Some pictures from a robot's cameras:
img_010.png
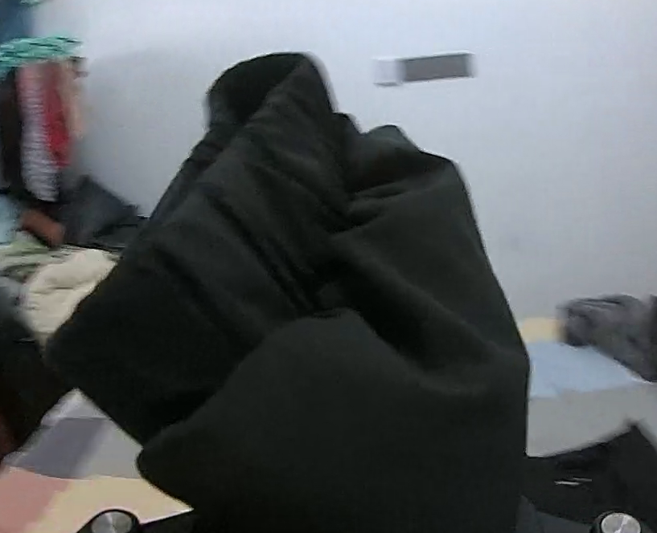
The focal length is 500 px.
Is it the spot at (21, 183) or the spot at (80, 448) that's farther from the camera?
The spot at (21, 183).

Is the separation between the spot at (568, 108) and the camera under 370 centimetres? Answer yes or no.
Yes.

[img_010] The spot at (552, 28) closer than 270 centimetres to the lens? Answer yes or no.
Yes.

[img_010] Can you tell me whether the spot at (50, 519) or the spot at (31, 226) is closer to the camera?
The spot at (50, 519).

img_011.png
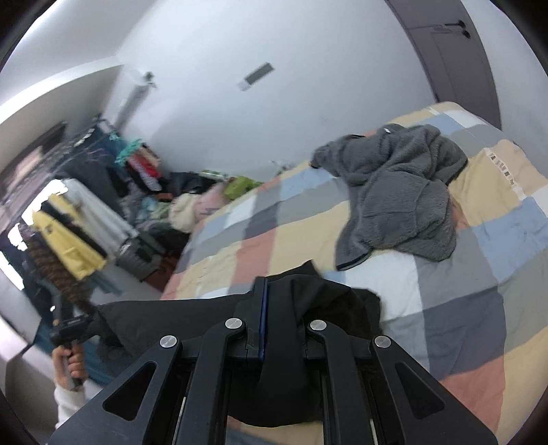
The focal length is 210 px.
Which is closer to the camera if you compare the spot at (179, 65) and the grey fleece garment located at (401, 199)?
The grey fleece garment located at (401, 199).

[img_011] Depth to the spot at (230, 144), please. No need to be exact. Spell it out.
One hundred ninety-three centimetres.

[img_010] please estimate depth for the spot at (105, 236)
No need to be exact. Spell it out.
One hundred sixty-nine centimetres.

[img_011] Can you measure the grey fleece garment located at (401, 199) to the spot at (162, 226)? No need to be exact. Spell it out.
Two hundred thirteen centimetres.

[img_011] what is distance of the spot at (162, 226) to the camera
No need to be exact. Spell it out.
One hundred ninety-nine centimetres.

